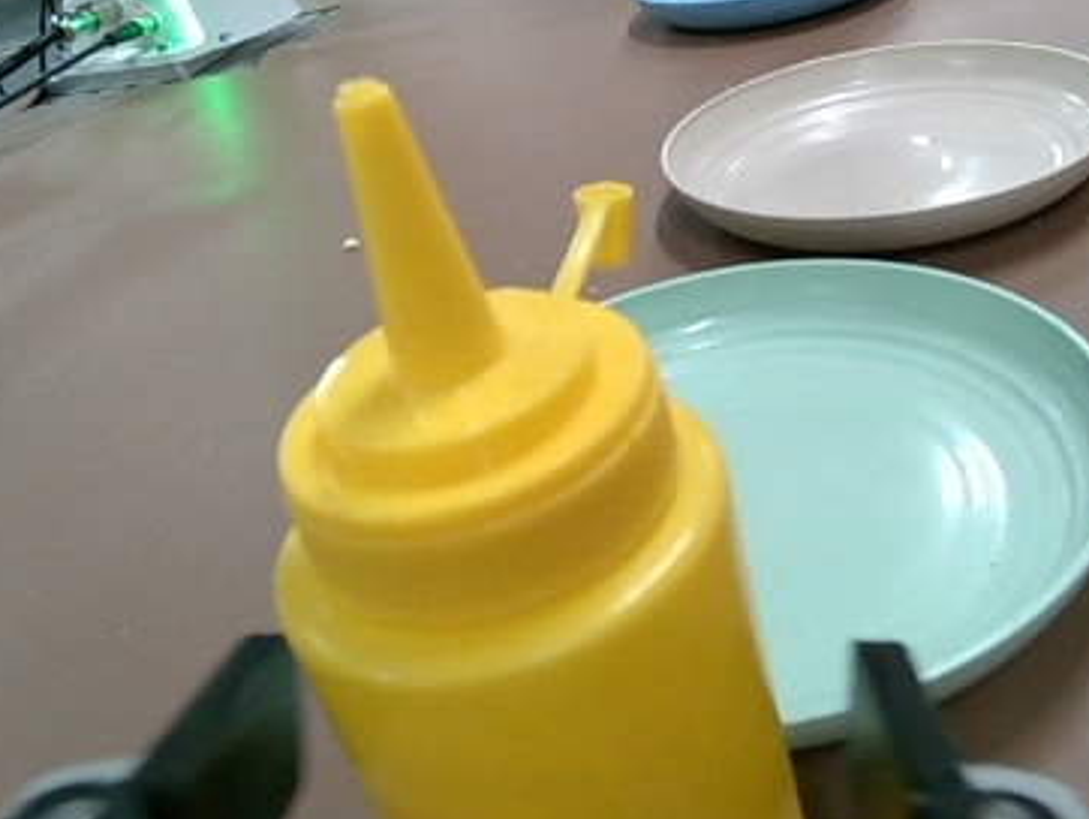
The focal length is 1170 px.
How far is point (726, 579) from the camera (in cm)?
11.3
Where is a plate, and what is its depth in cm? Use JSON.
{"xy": [876, 149], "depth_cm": 51.0}
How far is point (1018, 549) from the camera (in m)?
0.282
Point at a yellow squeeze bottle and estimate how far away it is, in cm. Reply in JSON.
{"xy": [515, 621], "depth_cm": 10.1}
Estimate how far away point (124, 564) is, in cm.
36.0
